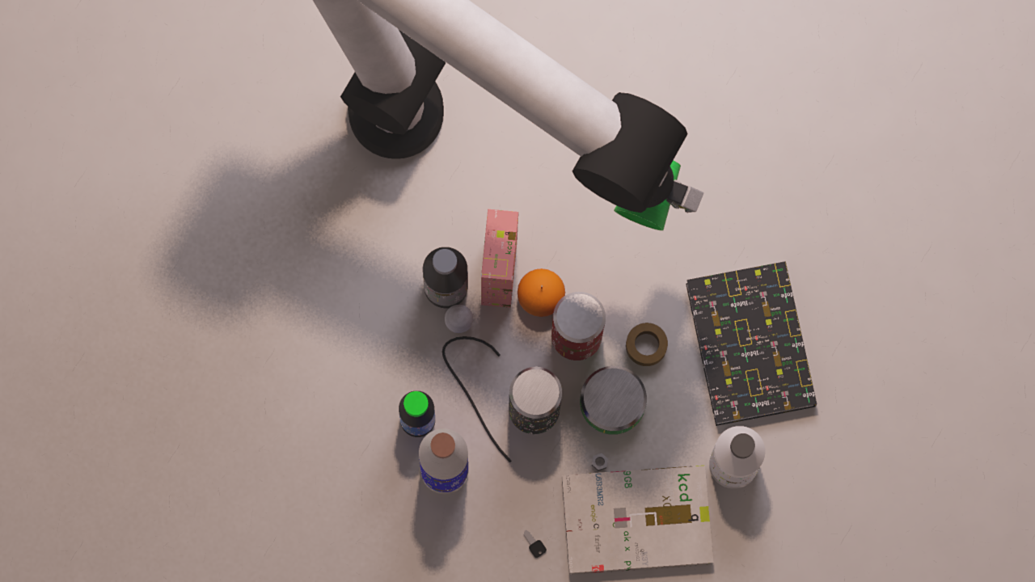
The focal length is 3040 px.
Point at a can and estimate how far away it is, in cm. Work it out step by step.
Pixel: (613, 400)
Opposite edges: (613, 366), (613, 434)
Size in the image = 434 - 366 = 68 px
Actual size ≈ 8.8 cm
Distance = focal length * actual size / size in the image = 3040 * 8.8 / 68 = 393.4 cm
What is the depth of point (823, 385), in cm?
392.6
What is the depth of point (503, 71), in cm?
342.7
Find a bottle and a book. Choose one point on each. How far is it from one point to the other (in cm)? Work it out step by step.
Bottle: pixel (737, 457), depth ≈ 376.7 cm
Book: pixel (637, 520), depth ≈ 386.4 cm
Gap in the image plane ≈ 14.7 cm
Depth gap = 386.4 - 376.7 = 9.7 cm
Distance = sqrt(gap in the image plane^2 + depth gap^2) = sqrt(14.7^2 + 9.7^2) = 17.6 cm
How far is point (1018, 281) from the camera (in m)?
3.959
